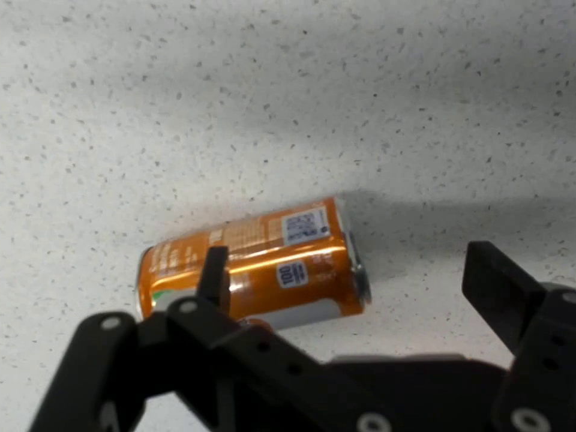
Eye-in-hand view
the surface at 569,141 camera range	219 mm
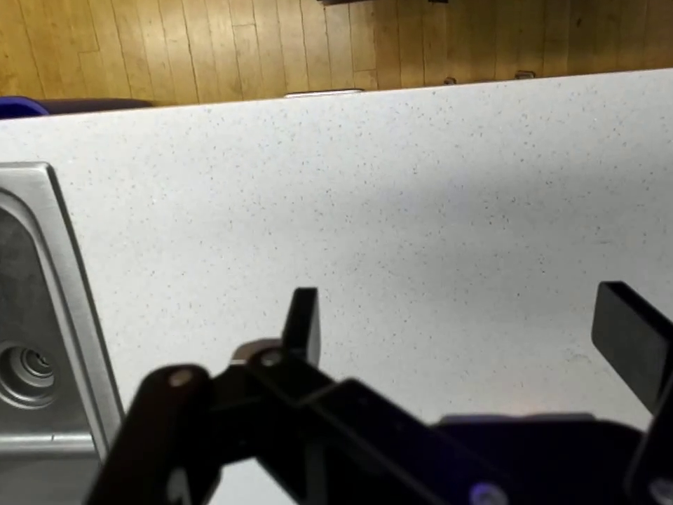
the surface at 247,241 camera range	530 mm
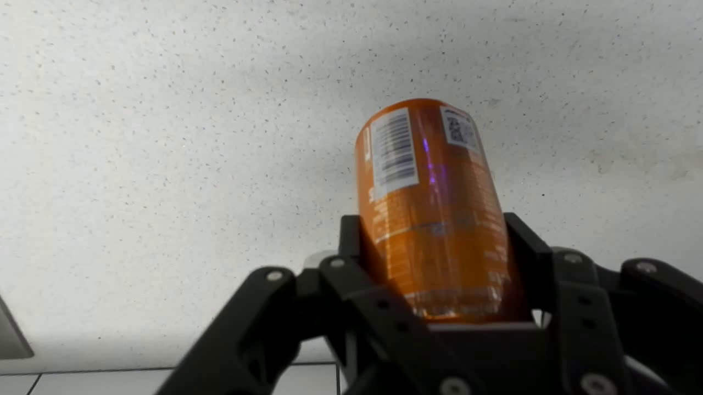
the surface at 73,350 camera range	527 mm
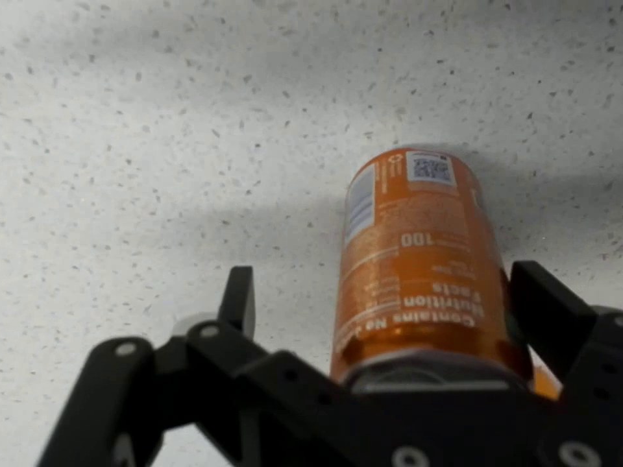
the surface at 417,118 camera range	191 mm
